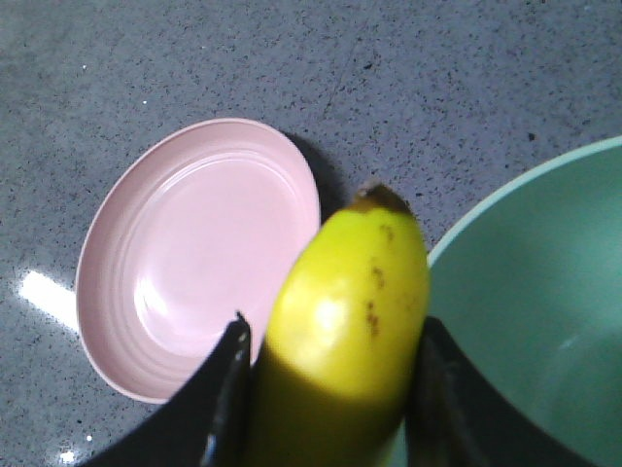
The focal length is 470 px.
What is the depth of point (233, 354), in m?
0.09
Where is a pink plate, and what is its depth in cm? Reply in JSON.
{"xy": [197, 235], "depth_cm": 33.8}
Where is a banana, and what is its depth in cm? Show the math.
Position in the image: (335, 364)
Edges: (270, 316), (416, 349)
Apparent size = √((416 − 270)² + (349 − 316)²) = 150 px
Real size ≈ 3.0 cm
Depth = focal length × real size / apparent size = 470 × 3.0 / 150 = 9.4 cm
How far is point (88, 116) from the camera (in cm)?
45.4
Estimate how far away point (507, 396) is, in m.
0.20
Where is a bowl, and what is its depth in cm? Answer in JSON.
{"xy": [528, 267], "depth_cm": 19.4}
